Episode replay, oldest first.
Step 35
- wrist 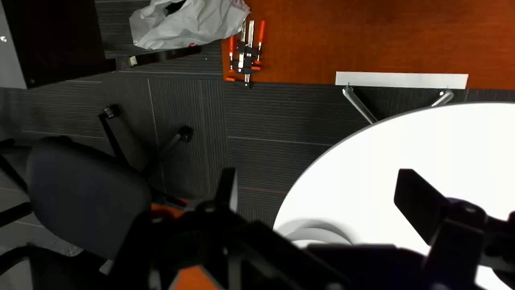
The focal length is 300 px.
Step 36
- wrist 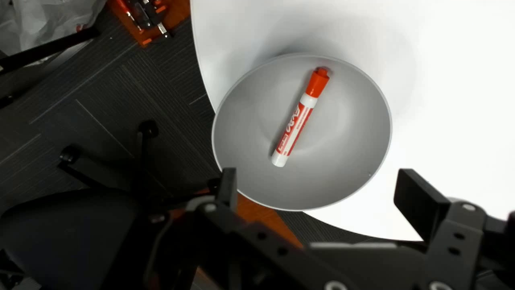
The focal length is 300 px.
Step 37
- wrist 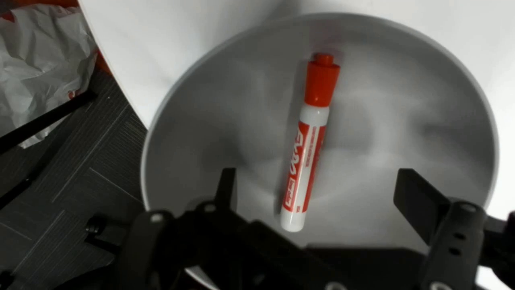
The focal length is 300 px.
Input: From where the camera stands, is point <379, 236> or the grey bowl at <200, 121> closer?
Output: The grey bowl at <200, 121> is closer to the camera.
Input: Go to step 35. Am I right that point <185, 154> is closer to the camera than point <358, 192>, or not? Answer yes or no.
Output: No.
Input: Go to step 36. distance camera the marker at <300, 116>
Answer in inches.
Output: The marker at <300, 116> sits about 11.9 in away.
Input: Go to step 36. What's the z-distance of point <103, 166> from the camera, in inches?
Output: Roughly 49.8 in from the viewpoint.
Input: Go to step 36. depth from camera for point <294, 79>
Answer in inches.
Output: It's roughly 11.9 in from the lens.
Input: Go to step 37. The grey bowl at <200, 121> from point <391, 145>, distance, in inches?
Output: Somewhere around 4.8 in.
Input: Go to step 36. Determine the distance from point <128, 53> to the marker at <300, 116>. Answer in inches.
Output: Straight line: 36.7 in.
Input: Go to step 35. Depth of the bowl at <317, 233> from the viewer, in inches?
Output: Around 17.9 in.
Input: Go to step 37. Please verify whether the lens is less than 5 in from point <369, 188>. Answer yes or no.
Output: No.
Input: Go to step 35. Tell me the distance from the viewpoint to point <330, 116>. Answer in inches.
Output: Roughly 46.4 in from the viewpoint.
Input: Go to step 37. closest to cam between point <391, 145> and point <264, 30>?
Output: Point <264, 30> is in front.
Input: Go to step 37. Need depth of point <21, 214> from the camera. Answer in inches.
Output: Somewhere near 46.2 in.
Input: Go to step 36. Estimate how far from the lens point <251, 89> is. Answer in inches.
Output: I'd estimate 11.2 in.
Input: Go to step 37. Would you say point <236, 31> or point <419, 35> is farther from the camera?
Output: Point <236, 31>, it's more distant.
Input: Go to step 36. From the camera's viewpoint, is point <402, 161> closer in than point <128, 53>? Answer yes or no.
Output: Yes.
